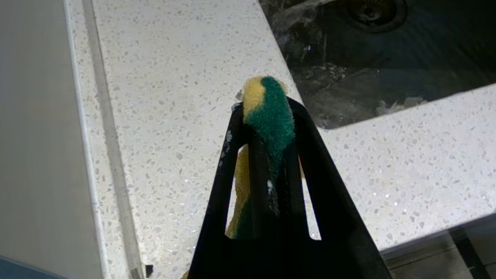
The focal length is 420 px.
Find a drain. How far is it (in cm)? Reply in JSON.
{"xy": [377, 10], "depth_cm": 69.8}
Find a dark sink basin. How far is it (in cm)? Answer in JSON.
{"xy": [417, 43], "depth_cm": 66.4}
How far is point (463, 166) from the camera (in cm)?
31.8
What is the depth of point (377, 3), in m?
0.707
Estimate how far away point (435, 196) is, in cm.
30.8
